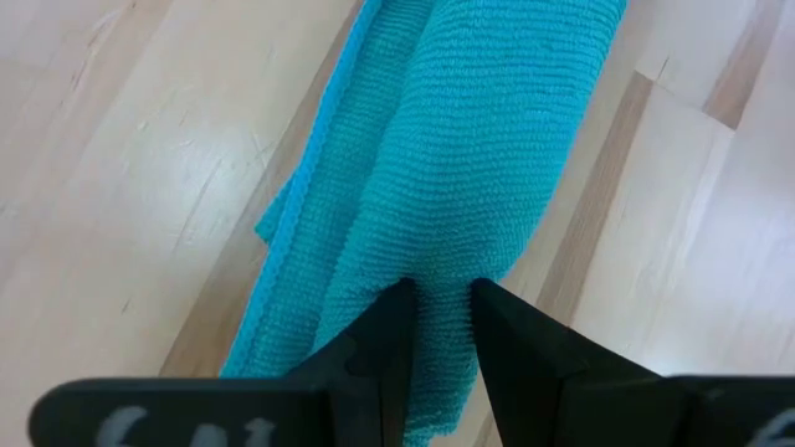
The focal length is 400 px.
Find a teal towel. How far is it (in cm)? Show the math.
Pixel: (413, 199)
Edges: (309, 140), (532, 233)
Size in pixels = √((532 − 309)² + (233 − 140)²) = 242 px
True size ≈ 6.3 cm
Distance from the camera = focal length × true size ÷ size in pixels = 400 × 6.3 ÷ 242 = 10.4 cm
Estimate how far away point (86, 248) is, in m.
0.10
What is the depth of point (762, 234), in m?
0.13
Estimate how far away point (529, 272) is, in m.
0.12
